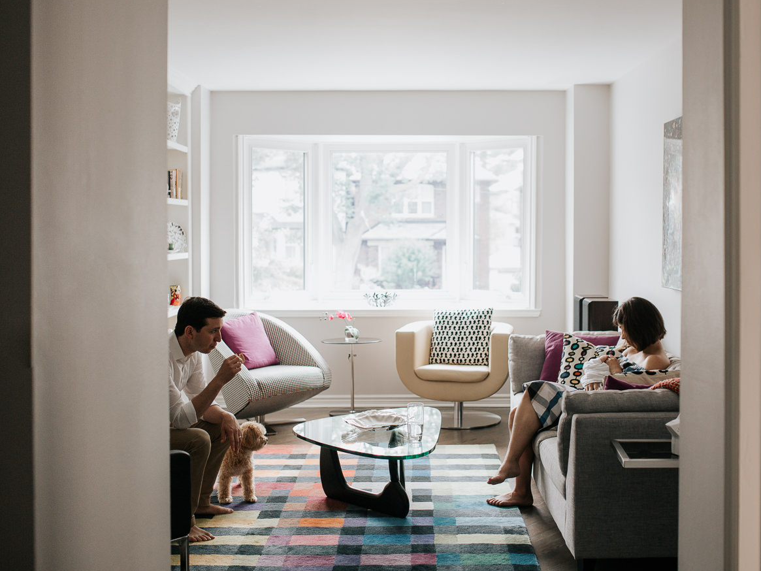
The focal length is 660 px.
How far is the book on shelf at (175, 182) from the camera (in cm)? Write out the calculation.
Endpoints: (175, 168), (175, 198)
Actual size ≈ 21.8 cm
Size in pixels = 198 - 168 = 30 px
Distance = focal length * actual size / size in pixels = 660 * 21.8 / 30 = 479.6 cm
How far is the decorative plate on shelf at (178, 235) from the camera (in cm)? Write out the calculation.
Endpoints: (175, 224), (176, 252)
Actual size ≈ 21.4 cm
Size in pixels = sqrt((176 - 175)^2 + (252 - 224)^2) = 28 px
Distance = focal length * actual size / size in pixels = 660 * 21.4 / 28 = 504.4 cm
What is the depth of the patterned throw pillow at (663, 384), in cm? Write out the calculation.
Endpoints: (651, 386), (679, 392)
Actual size ≈ 11.4 cm
Size in pixels = sqrt((679 - 651)^2 + (392 - 386)^2) = 29 px
Distance = focal length * actual size / size in pixels = 660 * 11.4 / 29 = 259.4 cm
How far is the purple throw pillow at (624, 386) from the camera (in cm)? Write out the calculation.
Endpoints: (603, 384), (650, 386)
Actual size ≈ 20.4 cm
Size in pixels = sqrt((650 - 603)^2 + (386 - 384)^2) = 47 px
Distance = focal length * actual size / size in pixels = 660 * 20.4 / 47 = 286.5 cm
